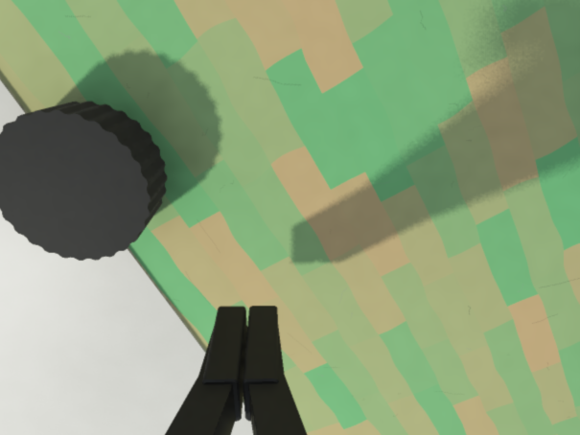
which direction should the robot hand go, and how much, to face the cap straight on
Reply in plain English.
Jog 51 mm to the left and 52 mm up.
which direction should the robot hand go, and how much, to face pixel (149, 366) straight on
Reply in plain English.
Jog 50 mm to the left and 48 mm down.
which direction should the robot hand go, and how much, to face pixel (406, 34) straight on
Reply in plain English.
Jog 51 mm to the right and 91 mm up.
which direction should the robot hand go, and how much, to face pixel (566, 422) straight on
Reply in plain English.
Jog 167 mm to the right and 94 mm down.
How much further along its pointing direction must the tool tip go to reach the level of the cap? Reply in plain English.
I'd say 6 mm.
